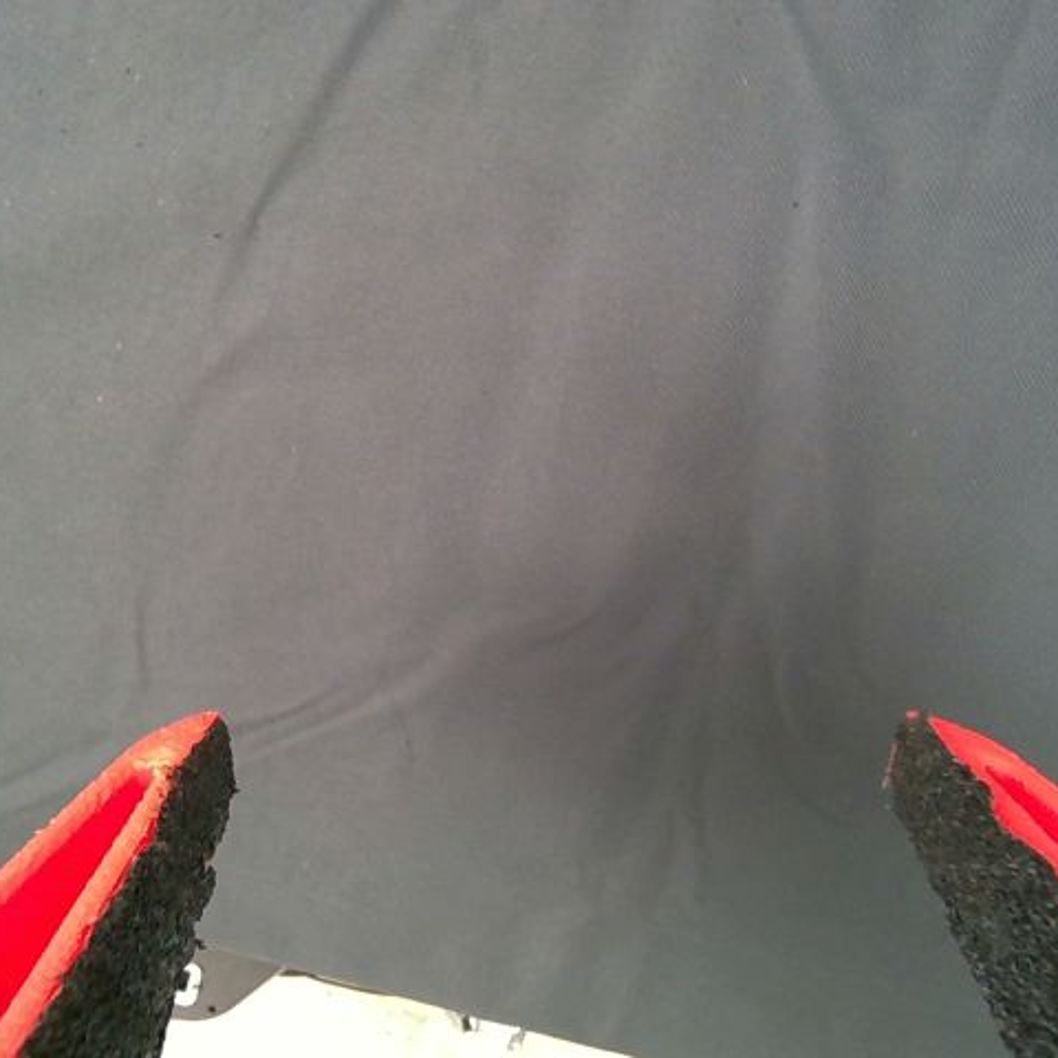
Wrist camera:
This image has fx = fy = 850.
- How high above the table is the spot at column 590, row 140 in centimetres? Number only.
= 0.0
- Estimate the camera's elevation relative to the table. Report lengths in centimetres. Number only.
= 21.8
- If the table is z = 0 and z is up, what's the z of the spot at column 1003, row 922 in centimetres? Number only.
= 15.3
